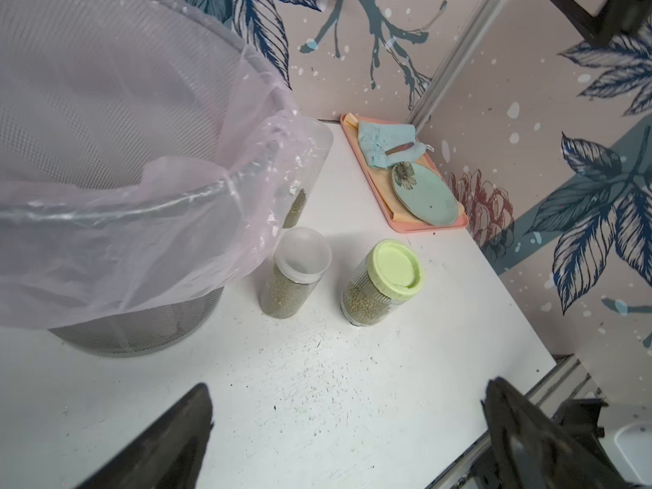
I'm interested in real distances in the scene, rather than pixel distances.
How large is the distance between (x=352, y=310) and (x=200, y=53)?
332 mm

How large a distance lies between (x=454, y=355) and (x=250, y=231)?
1.492 feet

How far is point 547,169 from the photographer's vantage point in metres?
0.593

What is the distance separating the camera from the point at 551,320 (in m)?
0.627

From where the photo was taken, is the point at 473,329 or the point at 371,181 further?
the point at 371,181

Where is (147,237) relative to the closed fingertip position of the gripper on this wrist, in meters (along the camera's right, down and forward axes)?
(-0.091, -0.052, 0.041)

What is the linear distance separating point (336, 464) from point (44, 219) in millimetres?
365

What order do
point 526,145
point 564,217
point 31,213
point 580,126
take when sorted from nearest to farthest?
point 31,213, point 580,126, point 564,217, point 526,145

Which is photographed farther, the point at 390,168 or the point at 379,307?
the point at 390,168

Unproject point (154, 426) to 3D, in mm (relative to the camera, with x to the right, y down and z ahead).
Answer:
(-46, 46, 79)

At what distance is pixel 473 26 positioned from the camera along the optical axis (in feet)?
2.205

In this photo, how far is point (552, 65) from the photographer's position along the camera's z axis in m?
0.557

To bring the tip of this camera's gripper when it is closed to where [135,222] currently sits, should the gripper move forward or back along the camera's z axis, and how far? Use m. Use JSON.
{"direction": "forward", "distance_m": 0.034}

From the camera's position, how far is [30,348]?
30.6 centimetres

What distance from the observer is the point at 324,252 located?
340mm

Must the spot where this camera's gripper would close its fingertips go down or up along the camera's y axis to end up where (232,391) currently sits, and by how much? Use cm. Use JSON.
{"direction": "down", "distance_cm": 11.7}

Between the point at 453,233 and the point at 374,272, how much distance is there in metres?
0.428

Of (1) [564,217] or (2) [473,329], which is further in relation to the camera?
(1) [564,217]

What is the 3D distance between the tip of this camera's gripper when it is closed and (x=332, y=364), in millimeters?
326

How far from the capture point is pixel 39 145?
0.272m

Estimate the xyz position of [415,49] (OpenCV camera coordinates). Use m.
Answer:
(0.237, -0.478, 0.696)

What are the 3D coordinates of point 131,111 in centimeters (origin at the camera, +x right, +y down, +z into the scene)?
(-20.0, -12.9, 29.6)

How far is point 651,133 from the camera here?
0.448 m

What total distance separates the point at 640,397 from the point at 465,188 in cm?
55.8

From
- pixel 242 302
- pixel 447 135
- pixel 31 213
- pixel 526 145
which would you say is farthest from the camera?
pixel 447 135

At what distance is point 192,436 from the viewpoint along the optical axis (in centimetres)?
8.8

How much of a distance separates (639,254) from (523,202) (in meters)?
0.227
